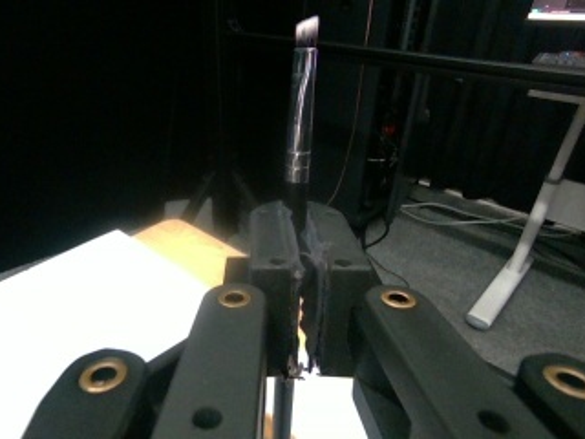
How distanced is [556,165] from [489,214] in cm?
66.9

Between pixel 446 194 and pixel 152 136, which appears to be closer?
pixel 152 136

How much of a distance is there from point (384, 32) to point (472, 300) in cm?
97.5

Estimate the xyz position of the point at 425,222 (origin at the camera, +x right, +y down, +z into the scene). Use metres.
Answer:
(0.610, 0.013, 1.915)

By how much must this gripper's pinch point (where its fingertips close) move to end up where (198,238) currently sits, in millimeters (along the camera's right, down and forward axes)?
(-134, 21, 450)

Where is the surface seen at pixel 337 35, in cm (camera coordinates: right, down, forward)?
(15.6, -65.3, 142.7)

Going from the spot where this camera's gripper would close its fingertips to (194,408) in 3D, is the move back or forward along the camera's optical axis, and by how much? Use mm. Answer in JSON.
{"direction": "back", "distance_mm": 66}

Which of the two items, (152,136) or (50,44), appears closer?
(50,44)

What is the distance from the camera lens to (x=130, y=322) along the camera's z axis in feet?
1.286

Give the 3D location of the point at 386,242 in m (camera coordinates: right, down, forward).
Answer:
(0.399, 0.098, 1.752)

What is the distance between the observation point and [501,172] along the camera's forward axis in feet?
6.575

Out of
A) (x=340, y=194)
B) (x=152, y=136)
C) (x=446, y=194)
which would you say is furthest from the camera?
(x=446, y=194)

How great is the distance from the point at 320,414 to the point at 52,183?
879 millimetres

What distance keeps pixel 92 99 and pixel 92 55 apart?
105mm

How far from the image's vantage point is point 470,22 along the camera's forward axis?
5.932 ft

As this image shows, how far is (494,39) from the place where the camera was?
70.70 inches

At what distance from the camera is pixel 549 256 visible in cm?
173.9

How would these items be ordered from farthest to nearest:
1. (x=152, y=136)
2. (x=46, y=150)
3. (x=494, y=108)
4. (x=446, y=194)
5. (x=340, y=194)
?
1. (x=446, y=194)
2. (x=494, y=108)
3. (x=340, y=194)
4. (x=152, y=136)
5. (x=46, y=150)

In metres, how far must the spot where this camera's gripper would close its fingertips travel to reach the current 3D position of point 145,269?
0.398

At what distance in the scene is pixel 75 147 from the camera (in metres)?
0.949

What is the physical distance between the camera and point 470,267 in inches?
64.18

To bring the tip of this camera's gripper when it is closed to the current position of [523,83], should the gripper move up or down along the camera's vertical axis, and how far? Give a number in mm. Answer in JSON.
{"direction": "up", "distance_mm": 273}

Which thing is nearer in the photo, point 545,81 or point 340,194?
point 545,81

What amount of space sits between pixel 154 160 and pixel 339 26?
0.796 m

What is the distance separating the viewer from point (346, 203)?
1716 millimetres

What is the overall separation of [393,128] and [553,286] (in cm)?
84.9

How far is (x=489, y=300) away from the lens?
1.389 m
